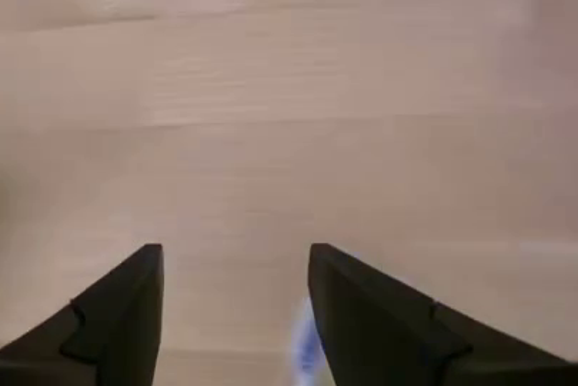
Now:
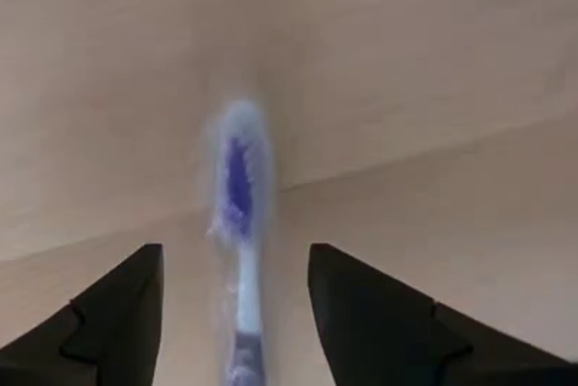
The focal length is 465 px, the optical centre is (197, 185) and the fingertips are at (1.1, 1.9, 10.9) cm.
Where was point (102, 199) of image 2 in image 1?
[227, 324]
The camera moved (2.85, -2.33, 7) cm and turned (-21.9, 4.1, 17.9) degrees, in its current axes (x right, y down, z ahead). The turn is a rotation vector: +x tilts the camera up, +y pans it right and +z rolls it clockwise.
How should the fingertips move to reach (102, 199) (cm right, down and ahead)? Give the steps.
Match in image 1: (227, 324)
Lens distortion: small
Corrected for the turn = (227, 324) rotated by (21.9, -4.1, -17.9) degrees = (206, 135)
Parallax in x = 206 - 102 = 104 px
Pixels from centre = 206 - 197 = 9 px
Depth = (focal length * move right - pixels from centre * move ahead) / parallax = (465 * 2.85 - 9 * 7) / 104 = (1325.25 - 63) / 104 = 1262.25 / 104 = 12.1 cm
Right of the camera = (x - centre x) * depth / focal length = (102 - 197) * 12.1 / 465 = -2.5 cm
Down from the camera = (y - centre y) * depth / focal length = (199 - 185) * 12.1 / 465 = 0.4 cm
Offset = (right, down, depth) - fingertips = (-2.5, 0.4, 12.1) - (1.1, 1.9, 10.9) = (-3.6, -1.5, 1.2) cm
Would closing now pinch that exact spot? no
